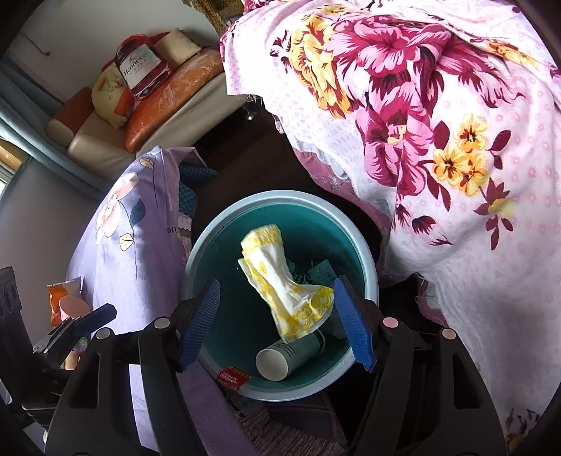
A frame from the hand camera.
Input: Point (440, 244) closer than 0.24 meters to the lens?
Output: Yes
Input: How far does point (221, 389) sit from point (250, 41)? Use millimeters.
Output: ~501 millimeters
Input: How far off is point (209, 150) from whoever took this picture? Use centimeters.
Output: Roughly 111.3 centimeters.
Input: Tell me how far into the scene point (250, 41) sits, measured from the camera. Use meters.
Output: Estimated at 0.262 meters.
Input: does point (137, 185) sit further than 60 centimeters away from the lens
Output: No
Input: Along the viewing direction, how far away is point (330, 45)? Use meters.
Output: Roughly 0.146 meters from the viewpoint.
